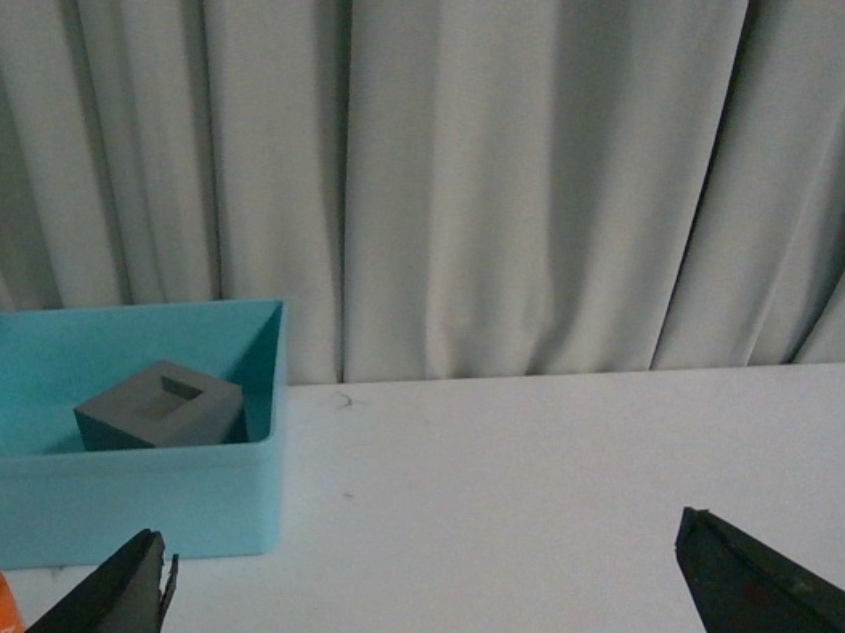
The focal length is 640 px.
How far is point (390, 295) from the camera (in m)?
0.594
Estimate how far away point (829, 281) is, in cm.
61.8
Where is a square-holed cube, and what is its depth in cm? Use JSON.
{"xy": [169, 409], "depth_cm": 48.5}
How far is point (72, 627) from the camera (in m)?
0.076
